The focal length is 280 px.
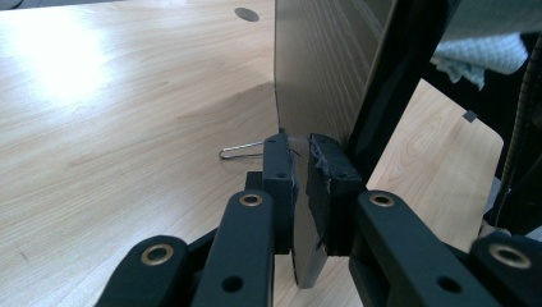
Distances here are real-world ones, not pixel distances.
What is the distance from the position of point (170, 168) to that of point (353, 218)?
23.5 cm

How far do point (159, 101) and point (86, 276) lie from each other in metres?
0.197

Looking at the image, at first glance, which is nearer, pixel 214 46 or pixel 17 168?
pixel 17 168

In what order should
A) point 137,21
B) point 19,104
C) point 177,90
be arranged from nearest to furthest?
1. point 19,104
2. point 177,90
3. point 137,21

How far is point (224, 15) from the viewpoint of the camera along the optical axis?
49.8cm

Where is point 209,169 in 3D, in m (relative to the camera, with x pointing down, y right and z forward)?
(0.017, -0.065, 0.293)

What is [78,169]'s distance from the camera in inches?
9.81

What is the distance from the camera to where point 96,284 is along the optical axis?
203mm

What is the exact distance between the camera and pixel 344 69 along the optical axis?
95 millimetres

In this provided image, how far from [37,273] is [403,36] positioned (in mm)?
262

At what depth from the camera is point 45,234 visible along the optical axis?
8.30 inches

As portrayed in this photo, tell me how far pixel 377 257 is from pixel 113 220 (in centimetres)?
23.4

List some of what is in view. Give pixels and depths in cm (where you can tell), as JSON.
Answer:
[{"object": "small wire clip", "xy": [239, 152]}, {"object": "board", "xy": [313, 83], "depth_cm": 17.0}]

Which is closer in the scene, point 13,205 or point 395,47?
point 395,47

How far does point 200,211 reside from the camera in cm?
26.2

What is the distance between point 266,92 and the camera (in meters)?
0.403

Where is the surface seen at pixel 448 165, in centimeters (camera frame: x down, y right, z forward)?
(1.9, 28.1, 43.8)

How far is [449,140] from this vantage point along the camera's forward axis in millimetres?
485
